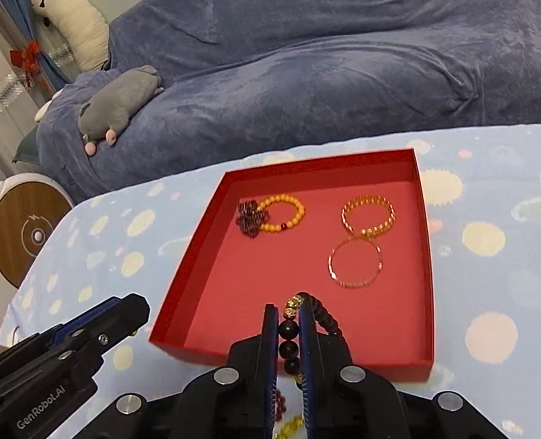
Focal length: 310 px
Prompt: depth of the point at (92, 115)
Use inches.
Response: The depth is 41.1 in.

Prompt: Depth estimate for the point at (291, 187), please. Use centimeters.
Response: Roughly 40.1 cm from the viewpoint.

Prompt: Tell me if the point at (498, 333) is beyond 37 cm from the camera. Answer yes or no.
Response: no

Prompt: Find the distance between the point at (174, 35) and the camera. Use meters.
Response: The point at (174, 35) sits about 1.268 m away.

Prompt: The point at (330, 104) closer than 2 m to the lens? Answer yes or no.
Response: yes

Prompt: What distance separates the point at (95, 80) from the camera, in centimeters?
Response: It's roughly 129.1 cm from the lens.

